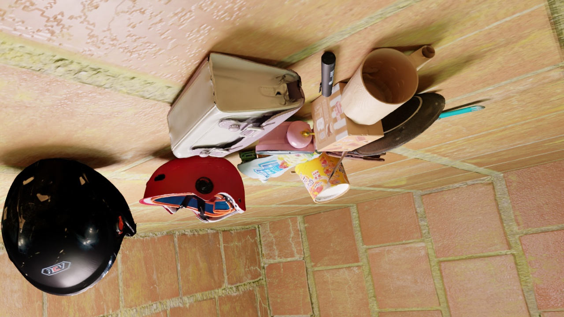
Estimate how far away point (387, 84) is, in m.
0.56
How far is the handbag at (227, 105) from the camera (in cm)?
60.3
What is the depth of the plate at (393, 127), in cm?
73.0
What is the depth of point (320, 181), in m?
1.07
